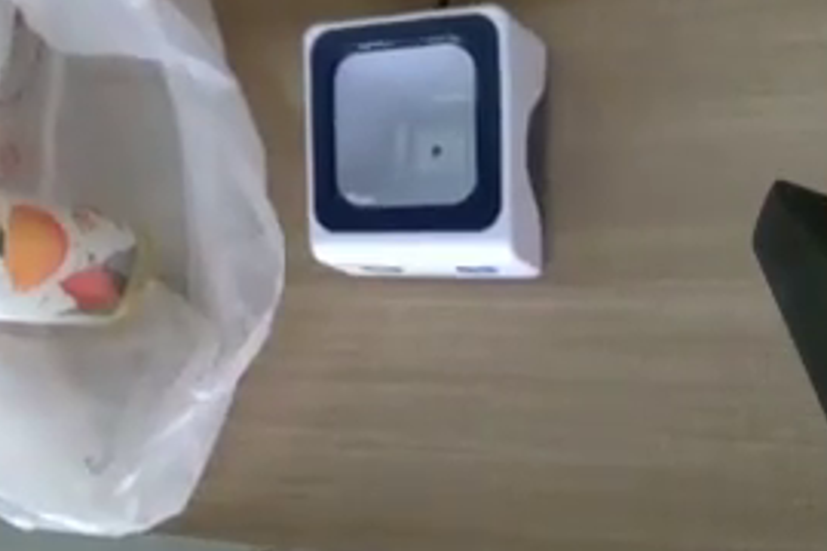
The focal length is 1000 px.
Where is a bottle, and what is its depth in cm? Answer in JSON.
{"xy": [41, 255], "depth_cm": 49.1}
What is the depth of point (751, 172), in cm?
40.8
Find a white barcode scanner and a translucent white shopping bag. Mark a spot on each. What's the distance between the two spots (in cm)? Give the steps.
White barcode scanner: pixel (424, 142), depth ≈ 41.3 cm
Translucent white shopping bag: pixel (108, 65), depth ≈ 55.1 cm
Difference in the image plane ≈ 16.6 cm
Depth difference = 55.1 − 41.3 = 13.8 cm
Straight-line distance = √(difference in the image plane² + depth difference²) = √(16.6² + 13.8²) = 21.6 cm
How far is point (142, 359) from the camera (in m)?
0.497
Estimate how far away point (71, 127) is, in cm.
57.4
